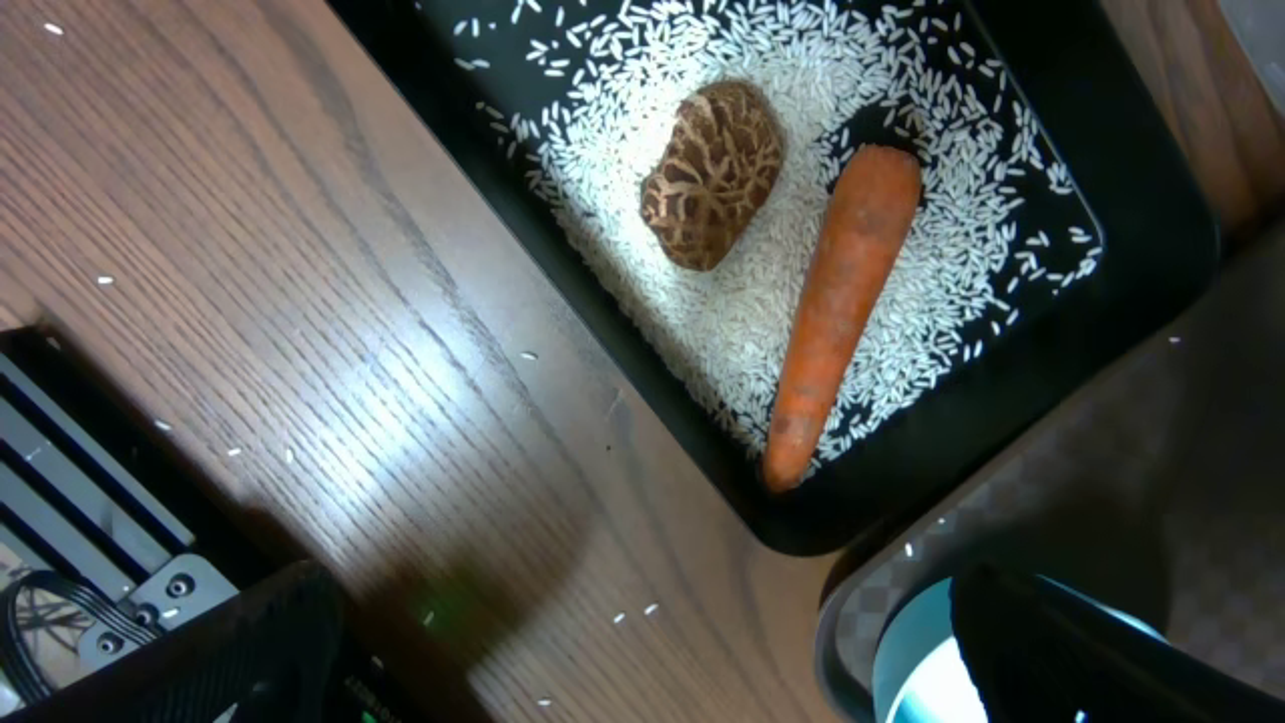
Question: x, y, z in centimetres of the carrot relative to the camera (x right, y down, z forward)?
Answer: 7.7, -5.8, 22.1

